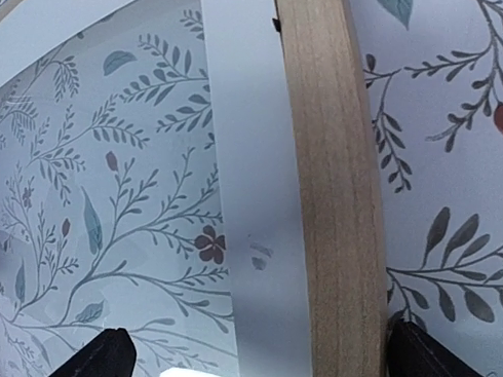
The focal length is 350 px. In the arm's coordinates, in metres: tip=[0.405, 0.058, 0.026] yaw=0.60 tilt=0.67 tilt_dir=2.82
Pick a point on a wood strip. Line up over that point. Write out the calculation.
Wood strip: at (337, 156)
Where the gripper would land: (282, 327)
Error right in the image ≈ 0.022 m
Error up in the image ≈ 0.055 m
Image right, in the arm's axes = (cos(yaw), sin(yaw)) = (cos(0.60), sin(0.60)) = (0.825, 0.565)
Image up, in the arm's axes = (-sin(yaw), cos(yaw)) = (-0.565, 0.825)
Move = error right × image right + error up × image up = 0.022 × (0.825, 0.565) + 0.055 × (-0.565, 0.825) = (-0.013, 0.058) m
New position = tip + move = (0.405, 0.058) + (-0.013, 0.058) = (0.392, 0.116) m
Length of the move = √((-0.013)² + 0.058²) = 0.059 m
Lined up before moving (within 0.02 m)? 0.059 ≥ 0.02, so no
